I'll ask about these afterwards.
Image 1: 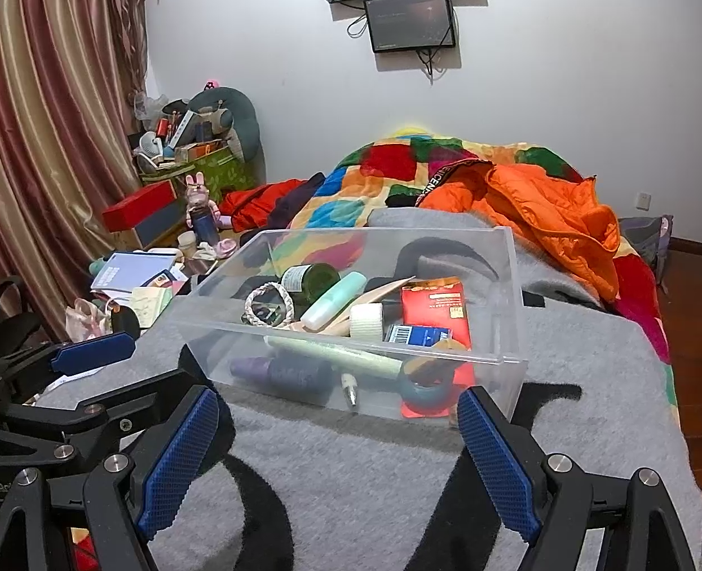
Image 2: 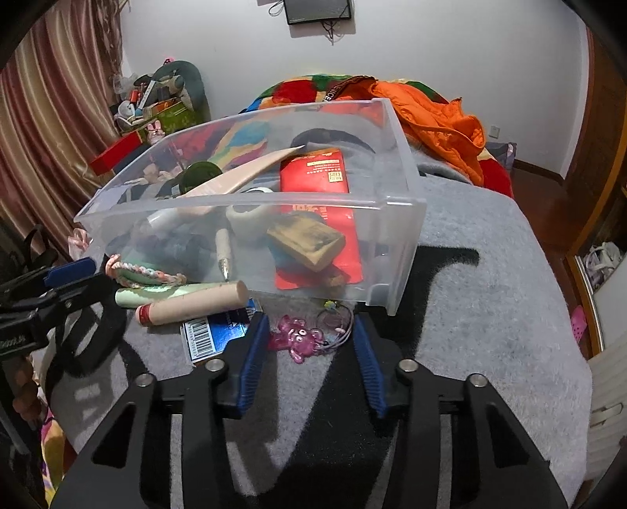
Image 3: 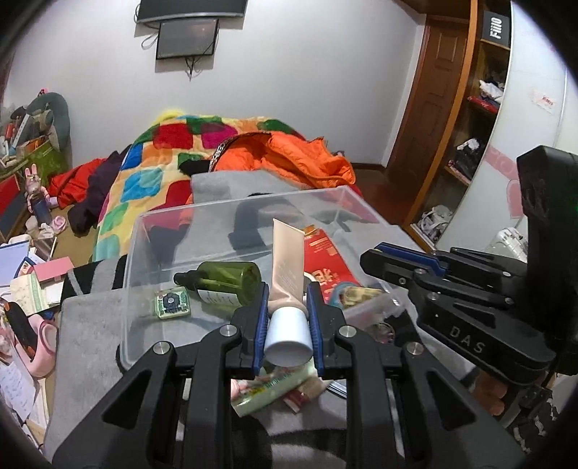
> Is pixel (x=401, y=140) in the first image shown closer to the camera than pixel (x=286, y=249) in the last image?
no
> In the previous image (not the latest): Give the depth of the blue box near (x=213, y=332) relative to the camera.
12.3 cm
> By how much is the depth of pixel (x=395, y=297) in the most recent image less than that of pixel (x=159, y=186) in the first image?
102.0 cm
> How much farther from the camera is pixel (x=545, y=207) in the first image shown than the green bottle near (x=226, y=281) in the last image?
28.6 cm
